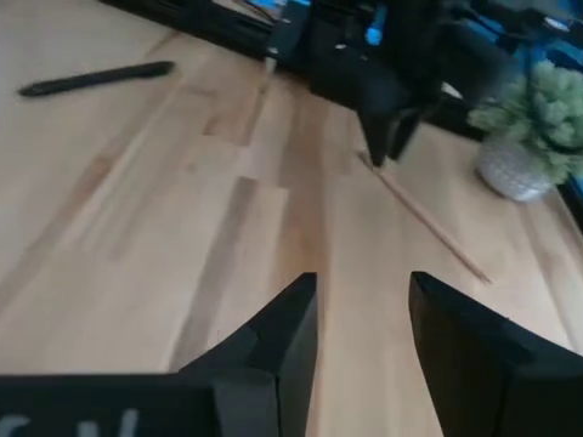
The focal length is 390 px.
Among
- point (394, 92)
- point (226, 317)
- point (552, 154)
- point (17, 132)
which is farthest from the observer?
point (552, 154)

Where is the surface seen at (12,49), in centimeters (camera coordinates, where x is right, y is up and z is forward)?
(-24.1, 14.8, 36.7)

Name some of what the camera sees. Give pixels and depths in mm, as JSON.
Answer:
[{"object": "wooden pencil", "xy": [426, 222], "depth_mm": 366}]

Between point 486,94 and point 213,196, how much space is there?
0.734 feet

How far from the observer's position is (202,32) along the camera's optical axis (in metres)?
0.477

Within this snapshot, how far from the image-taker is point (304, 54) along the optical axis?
479 millimetres

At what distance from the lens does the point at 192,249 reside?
0.275 meters

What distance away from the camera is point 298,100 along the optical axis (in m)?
0.451

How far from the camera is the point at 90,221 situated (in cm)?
26.8

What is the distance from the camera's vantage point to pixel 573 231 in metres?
0.434

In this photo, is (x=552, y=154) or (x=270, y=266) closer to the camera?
(x=270, y=266)

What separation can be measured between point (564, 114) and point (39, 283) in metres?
0.443

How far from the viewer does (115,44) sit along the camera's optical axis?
16.53 inches

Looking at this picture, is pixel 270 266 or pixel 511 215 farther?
pixel 511 215

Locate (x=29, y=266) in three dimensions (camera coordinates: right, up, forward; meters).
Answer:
(-0.147, -0.027, 0.238)

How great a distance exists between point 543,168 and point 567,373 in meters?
0.406

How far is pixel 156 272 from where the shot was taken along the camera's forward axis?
25.6cm

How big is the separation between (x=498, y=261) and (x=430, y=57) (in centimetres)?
19.8
